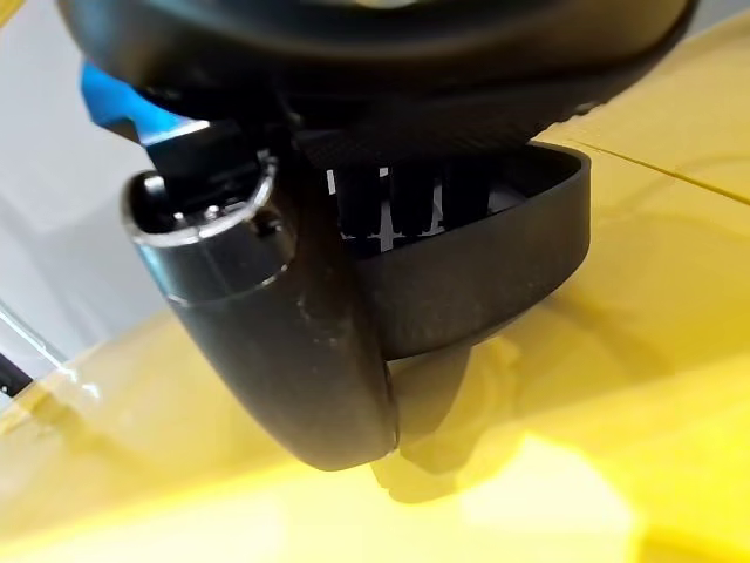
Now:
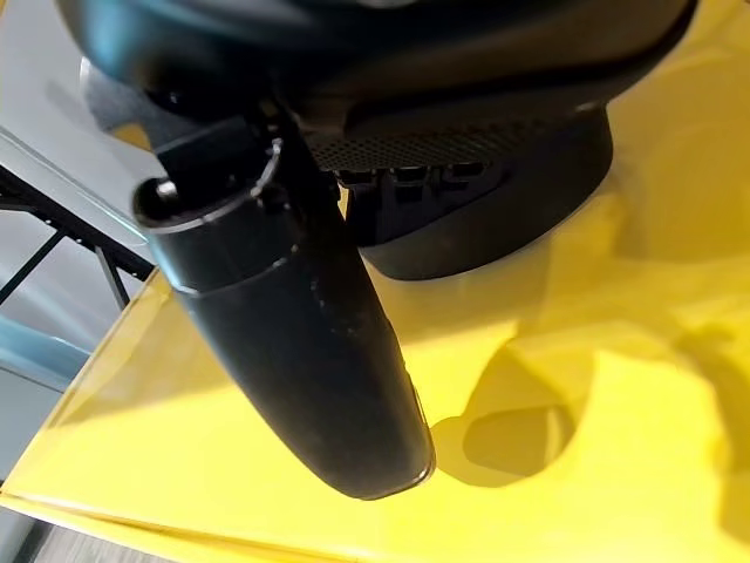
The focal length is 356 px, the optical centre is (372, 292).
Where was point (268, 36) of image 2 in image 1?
on the gripper
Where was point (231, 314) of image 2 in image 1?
on the gripper
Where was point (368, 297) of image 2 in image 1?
on the gripper
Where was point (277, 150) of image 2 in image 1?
on the gripper
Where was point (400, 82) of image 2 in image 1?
on the gripper
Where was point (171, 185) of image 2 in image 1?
on the gripper
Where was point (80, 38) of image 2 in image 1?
on the gripper
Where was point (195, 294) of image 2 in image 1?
on the gripper
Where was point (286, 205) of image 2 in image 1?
on the gripper
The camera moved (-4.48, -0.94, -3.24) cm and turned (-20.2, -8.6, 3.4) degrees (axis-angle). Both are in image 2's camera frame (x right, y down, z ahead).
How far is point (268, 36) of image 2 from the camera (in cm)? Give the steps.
Same point in image 1: it moves with the camera, so can't triangulate
Estimated depth ~ 4.4 cm
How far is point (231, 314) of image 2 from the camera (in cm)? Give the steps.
Same point in image 1: it moves with the camera, so can't triangulate
Estimated depth ~ 6.4 cm
